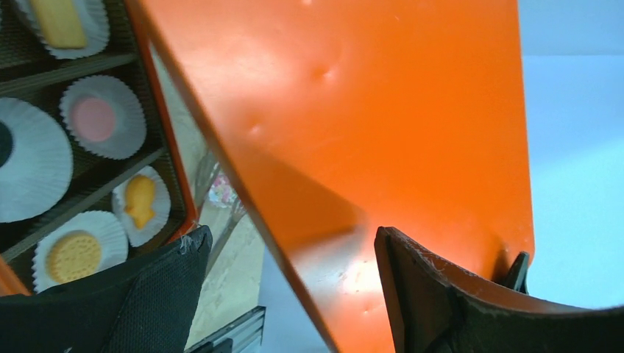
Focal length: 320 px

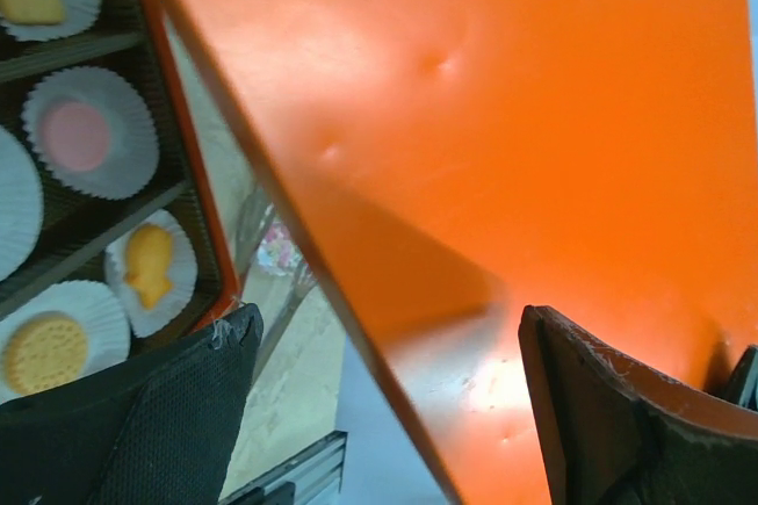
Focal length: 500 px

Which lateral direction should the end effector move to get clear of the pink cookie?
Right
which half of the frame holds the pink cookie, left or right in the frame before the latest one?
Left
